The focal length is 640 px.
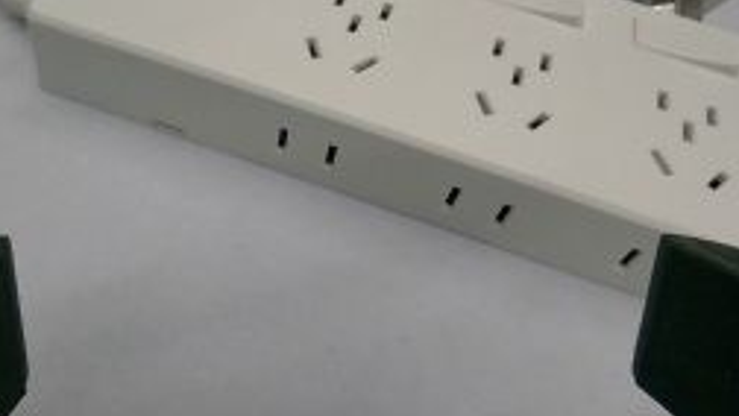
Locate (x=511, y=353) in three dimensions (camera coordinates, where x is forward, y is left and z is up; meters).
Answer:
(0.149, -0.032, -0.033)

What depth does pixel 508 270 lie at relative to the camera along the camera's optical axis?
164 millimetres

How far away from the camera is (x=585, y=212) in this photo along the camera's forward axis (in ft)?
0.498

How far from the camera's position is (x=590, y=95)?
0.172m

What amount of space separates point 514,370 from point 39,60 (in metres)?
0.141

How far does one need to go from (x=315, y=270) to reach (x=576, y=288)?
2.59 inches

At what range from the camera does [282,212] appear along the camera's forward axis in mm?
159

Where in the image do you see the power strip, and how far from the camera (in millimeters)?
(485, 77), 168 millimeters

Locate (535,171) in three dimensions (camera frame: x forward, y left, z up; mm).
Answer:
(152, -37, 8)

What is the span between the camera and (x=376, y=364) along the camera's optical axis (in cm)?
14.0

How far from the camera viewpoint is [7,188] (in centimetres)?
14.5

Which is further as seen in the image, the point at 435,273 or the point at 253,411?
the point at 435,273

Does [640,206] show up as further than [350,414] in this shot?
Yes

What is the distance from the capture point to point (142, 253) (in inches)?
5.61

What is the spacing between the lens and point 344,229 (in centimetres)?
16.0

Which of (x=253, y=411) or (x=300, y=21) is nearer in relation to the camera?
(x=253, y=411)

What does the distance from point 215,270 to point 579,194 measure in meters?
0.084
